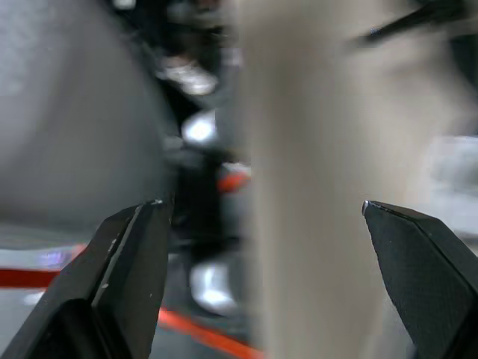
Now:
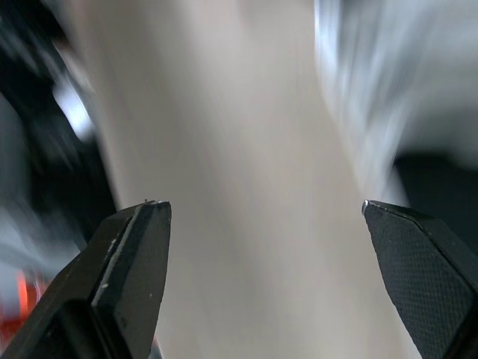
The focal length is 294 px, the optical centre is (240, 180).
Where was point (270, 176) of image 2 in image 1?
hidden
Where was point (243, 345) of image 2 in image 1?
out of view
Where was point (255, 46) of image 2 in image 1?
[397, 149]
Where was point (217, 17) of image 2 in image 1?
[365, 110]
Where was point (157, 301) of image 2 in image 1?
on the gripper
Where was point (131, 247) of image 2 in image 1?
on the gripper
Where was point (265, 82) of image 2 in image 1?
[399, 186]
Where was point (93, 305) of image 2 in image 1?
on the gripper
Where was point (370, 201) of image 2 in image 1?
on the gripper
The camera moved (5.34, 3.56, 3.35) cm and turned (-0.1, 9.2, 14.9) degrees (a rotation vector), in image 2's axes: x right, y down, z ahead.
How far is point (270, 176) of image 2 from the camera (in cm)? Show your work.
Match in image 1: hidden, so can't triangulate
Estimated depth ≈ 14.7 cm
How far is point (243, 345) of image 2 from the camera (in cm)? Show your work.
Match in image 1: out of view, so can't triangulate
Estimated depth ≈ 12.9 cm
